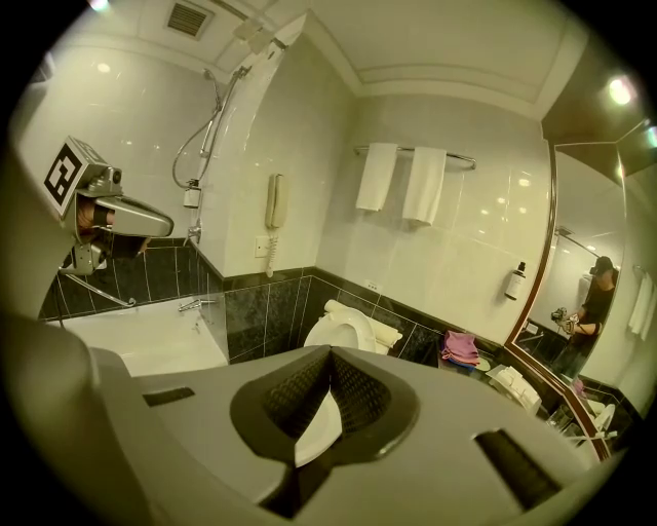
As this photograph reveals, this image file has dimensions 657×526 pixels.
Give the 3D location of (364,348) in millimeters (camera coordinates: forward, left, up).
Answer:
(640, -158, -366)

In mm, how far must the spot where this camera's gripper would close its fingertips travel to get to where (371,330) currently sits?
601

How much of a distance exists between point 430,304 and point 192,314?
1505mm

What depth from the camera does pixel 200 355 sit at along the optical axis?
0.626m

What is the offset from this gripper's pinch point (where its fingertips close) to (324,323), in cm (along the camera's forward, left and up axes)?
(63.2, 1.7, -22.3)

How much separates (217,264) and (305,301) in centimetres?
64.8

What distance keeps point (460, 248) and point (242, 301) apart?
39.92 inches

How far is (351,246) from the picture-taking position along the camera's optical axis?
861 mm

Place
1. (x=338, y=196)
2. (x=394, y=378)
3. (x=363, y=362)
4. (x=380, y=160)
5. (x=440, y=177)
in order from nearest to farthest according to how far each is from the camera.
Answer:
(x=394, y=378)
(x=363, y=362)
(x=440, y=177)
(x=380, y=160)
(x=338, y=196)

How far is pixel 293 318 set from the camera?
3.359 feet

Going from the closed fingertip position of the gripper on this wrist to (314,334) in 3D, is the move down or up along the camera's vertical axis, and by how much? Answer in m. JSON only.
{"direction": "down", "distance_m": 0.291}

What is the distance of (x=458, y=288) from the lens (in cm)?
58.9

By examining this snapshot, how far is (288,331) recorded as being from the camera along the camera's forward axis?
1038mm

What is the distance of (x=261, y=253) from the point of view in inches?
25.12

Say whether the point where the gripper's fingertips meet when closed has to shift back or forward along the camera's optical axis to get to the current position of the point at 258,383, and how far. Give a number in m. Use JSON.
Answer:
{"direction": "back", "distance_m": 0.051}

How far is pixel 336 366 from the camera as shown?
0.098 metres

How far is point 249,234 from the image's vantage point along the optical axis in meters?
0.572

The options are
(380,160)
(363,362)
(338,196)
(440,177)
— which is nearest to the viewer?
(363,362)

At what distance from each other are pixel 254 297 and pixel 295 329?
0.525m

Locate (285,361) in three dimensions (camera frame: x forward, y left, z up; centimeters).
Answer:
(8.2, 2.6, -5.6)

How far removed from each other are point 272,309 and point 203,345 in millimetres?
481

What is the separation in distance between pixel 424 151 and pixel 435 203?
264 millimetres

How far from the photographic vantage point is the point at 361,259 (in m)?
0.836

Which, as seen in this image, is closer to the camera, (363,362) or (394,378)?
(394,378)

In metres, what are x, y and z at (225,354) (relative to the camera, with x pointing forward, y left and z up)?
(0.674, 0.561, -0.471)

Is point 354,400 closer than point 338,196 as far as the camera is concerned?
Yes

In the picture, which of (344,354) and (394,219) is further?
(394,219)
